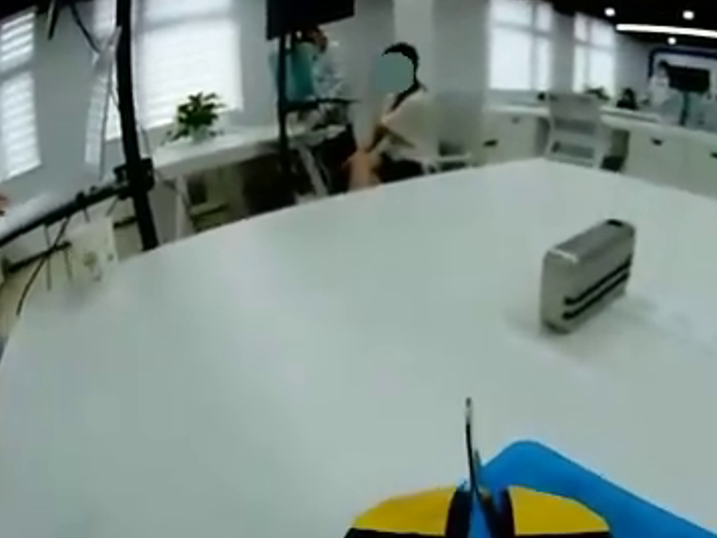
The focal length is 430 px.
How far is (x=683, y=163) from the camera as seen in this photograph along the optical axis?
1847mm

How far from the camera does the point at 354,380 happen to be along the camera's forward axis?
0.956 feet

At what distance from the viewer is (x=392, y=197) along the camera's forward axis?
0.714m

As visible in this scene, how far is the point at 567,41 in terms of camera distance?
16.031 feet

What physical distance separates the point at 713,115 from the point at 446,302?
5.309m

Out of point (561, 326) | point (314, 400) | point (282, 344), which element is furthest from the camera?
point (282, 344)

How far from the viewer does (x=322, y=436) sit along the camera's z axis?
24.5 centimetres

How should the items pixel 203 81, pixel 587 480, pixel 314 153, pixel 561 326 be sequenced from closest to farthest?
1. pixel 587 480
2. pixel 561 326
3. pixel 314 153
4. pixel 203 81

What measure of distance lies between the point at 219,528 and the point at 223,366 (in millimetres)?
150

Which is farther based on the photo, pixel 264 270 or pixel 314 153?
pixel 314 153

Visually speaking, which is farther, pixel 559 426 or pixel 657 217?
pixel 657 217

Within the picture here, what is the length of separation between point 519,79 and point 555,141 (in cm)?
279.8

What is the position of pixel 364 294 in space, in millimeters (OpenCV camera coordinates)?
(6, 24, 408)

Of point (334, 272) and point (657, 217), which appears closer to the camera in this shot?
point (334, 272)

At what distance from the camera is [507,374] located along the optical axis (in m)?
0.273

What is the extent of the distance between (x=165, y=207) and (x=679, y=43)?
6.400m

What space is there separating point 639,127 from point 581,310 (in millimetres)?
2462

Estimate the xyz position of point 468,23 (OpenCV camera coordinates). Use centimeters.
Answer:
(96.1, -252.3, 370.9)

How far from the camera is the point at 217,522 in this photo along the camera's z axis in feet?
0.629

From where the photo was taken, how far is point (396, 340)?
0.330m

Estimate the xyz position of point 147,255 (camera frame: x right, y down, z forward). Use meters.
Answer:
(-0.329, -0.022, 0.599)

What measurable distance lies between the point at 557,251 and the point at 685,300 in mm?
170

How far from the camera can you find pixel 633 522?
11.3 cm
